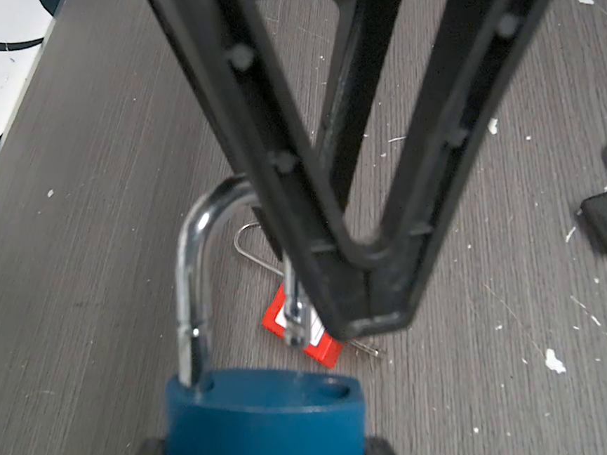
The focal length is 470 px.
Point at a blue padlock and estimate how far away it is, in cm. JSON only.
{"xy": [264, 451], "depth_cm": 8.4}
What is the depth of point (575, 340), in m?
0.235
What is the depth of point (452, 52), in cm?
7.1
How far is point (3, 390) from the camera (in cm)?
37.5
